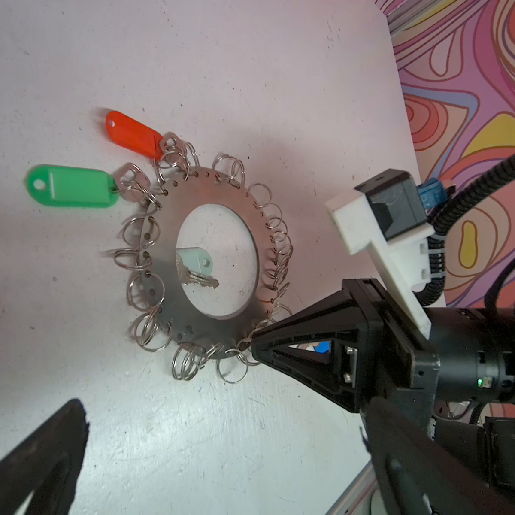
Prompt: Looking at this frame, how far are the fingertips from the white bracket seen at (360, 223)? Round it.
Response: About 10 cm.

Prompt: I need the distance between the fingertips and the green light seen at (479, 382). Round it.
Response: About 17 cm.

